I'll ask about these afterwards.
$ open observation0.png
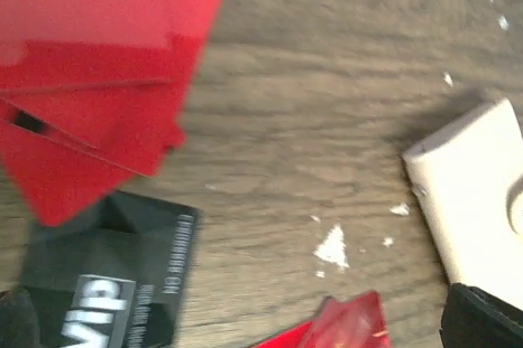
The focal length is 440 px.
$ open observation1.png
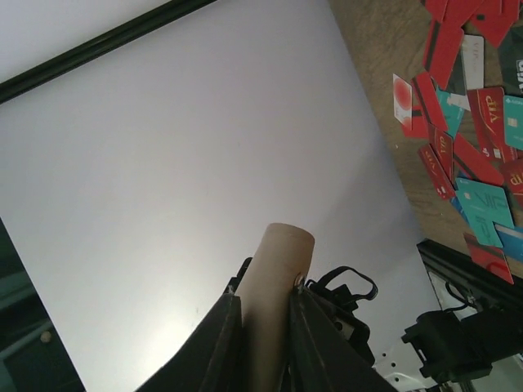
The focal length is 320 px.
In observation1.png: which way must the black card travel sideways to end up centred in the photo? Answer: left
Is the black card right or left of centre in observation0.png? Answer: left
